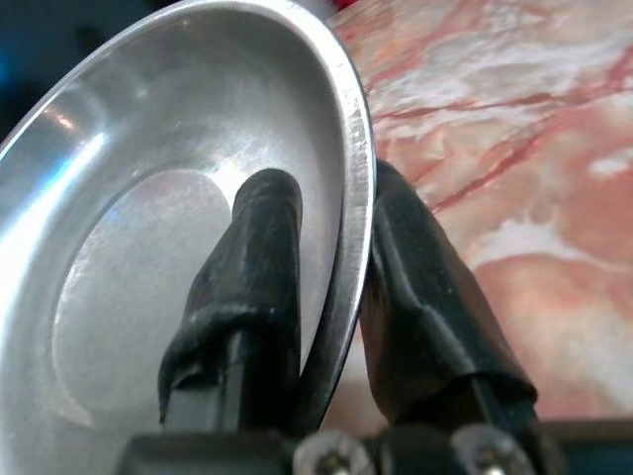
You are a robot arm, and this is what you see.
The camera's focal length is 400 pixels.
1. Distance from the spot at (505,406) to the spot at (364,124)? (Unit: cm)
5.6 cm
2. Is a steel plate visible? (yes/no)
yes
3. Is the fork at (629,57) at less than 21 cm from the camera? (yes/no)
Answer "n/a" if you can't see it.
n/a
